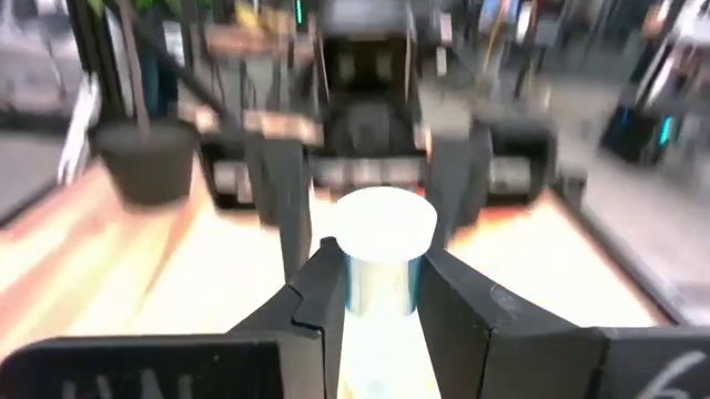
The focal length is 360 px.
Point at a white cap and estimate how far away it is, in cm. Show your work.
Location: (385, 215)
Edges: (335, 224), (435, 224)
Apparent size = 435 − 335 = 100 px
True size ≈ 2.4 cm
Distance from the camera = focal length × true size ÷ apparent size = 360 × 2.4 ÷ 100 = 8.6 cm
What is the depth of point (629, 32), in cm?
400.7
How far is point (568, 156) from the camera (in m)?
3.009
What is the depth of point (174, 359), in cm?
3.5
